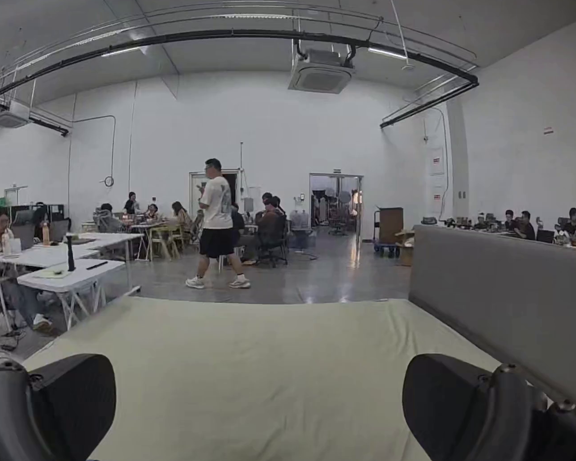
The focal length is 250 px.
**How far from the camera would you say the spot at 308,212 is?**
737.8 centimetres

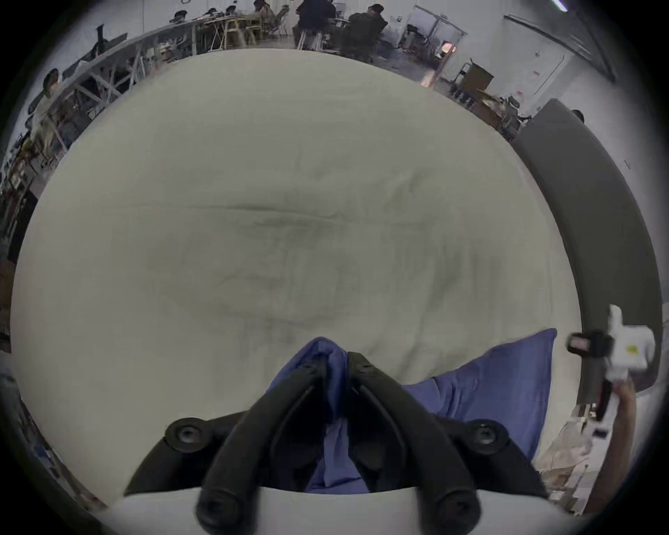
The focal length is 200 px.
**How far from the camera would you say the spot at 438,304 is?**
20.7 centimetres

